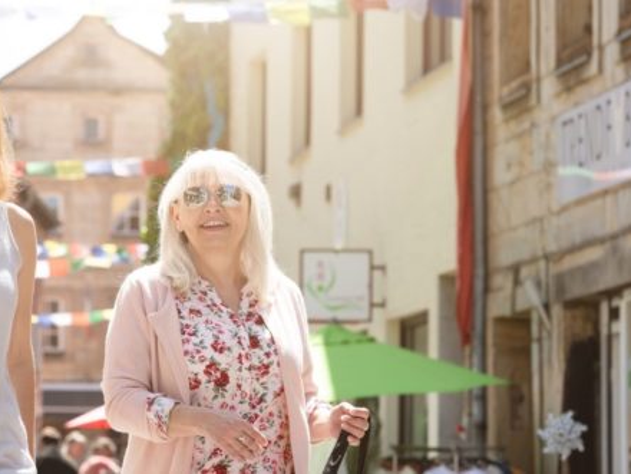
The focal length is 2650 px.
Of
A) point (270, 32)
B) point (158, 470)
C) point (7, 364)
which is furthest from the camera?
point (270, 32)

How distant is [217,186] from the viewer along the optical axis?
24.0 feet

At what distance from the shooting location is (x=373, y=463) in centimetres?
2112

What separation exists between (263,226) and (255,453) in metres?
0.73

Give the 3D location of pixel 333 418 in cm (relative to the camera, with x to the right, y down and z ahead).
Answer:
(5, 49, 724)

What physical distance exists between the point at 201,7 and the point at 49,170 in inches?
376

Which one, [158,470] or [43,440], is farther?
[43,440]

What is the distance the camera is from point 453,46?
23614 millimetres

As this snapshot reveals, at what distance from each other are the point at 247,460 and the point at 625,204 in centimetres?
1133

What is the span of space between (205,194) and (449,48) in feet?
55.6

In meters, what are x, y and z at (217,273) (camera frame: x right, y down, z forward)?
(-0.27, 0.10, 7.38)

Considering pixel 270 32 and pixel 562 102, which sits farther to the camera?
pixel 270 32

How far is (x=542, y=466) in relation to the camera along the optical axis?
21.2 m

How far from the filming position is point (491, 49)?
73.3 ft

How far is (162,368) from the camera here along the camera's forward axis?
285 inches

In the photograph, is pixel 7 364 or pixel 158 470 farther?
pixel 158 470

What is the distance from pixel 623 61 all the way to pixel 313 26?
1429 centimetres

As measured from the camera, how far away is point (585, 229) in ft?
62.8

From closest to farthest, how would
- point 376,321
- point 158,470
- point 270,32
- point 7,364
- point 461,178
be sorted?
point 7,364
point 158,470
point 461,178
point 376,321
point 270,32

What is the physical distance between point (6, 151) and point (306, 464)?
4.53 ft

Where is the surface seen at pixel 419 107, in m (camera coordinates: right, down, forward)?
(0.98, -1.23, 25.13)

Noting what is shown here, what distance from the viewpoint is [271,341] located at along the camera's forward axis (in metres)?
7.24

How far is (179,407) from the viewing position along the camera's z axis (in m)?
7.00
